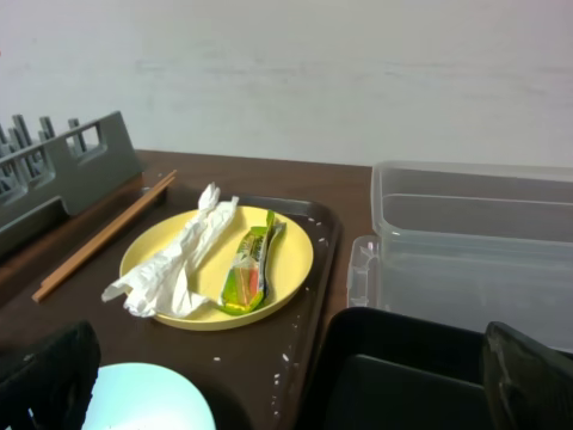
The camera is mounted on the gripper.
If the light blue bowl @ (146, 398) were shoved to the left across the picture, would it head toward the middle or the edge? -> the edge
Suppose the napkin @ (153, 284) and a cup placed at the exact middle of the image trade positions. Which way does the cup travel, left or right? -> left
